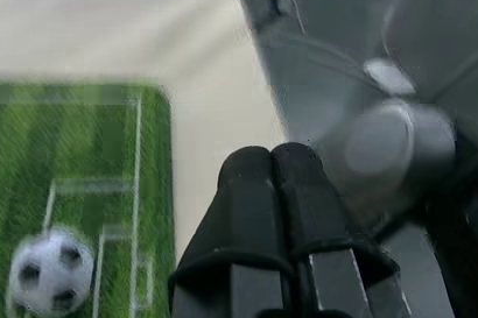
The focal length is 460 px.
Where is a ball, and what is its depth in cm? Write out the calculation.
Location: (49, 271)
Edges: (10, 266), (90, 278)
Apparent size = √((90 - 10)² + (278 - 266)²) = 81 px
Real size ≈ 2.3 cm
Distance = focal length × real size / apparent size = 460 × 2.3 / 81 = 13.1 cm
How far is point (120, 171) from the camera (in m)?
0.172
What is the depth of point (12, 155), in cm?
17.5
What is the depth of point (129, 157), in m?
0.177
